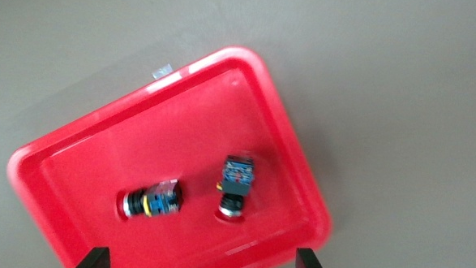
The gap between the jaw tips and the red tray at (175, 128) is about 23.3 cm.
